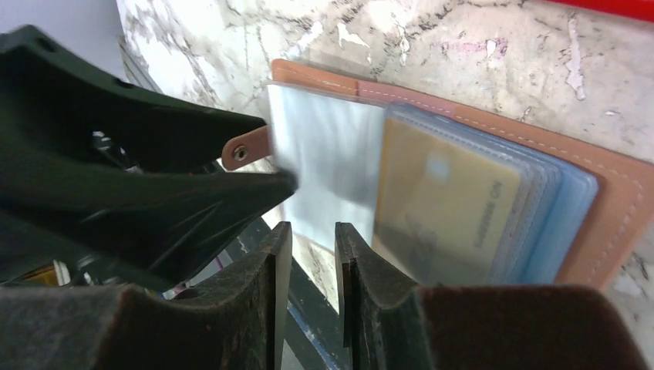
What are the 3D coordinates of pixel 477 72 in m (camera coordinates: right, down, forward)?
(0.047, -0.037, 0.105)

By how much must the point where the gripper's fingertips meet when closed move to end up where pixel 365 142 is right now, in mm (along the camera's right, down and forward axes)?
(22, -38, -6)

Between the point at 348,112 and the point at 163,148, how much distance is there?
11.0 cm

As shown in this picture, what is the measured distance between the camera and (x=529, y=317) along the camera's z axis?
32 millimetres

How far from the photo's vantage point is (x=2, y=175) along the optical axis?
9.9 centimetres

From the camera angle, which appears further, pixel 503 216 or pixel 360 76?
pixel 360 76

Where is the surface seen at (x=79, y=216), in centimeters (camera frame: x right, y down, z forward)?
(-9.4, 1.1, 12.5)

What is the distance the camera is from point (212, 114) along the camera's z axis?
0.183 m

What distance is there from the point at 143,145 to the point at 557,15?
187mm

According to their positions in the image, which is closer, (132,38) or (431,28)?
(431,28)

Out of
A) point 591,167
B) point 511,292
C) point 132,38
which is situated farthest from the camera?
point 132,38

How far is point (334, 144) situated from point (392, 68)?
43 millimetres

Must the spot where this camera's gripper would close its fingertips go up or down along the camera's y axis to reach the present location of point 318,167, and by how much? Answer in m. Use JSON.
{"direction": "up", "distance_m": 0.028}

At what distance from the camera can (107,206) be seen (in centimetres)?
12.1

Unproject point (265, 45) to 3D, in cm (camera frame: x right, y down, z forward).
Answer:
(-3.8, -8.5, 19.8)

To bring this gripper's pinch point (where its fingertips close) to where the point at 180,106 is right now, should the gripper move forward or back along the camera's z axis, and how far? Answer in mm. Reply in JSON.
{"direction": "forward", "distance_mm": 26}

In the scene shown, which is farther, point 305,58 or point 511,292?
point 305,58

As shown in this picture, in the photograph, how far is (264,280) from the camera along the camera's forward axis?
0.280ft

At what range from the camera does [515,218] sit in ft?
0.314

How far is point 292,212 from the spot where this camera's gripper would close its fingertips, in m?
0.052

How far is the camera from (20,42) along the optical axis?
13.1 cm

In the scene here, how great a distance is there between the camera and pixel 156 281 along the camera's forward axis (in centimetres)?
15.8

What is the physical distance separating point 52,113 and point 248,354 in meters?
0.150

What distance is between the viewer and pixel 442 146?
109 millimetres

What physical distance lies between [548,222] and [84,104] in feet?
0.631

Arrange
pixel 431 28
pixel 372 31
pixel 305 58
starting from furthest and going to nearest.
1. pixel 305 58
2. pixel 372 31
3. pixel 431 28
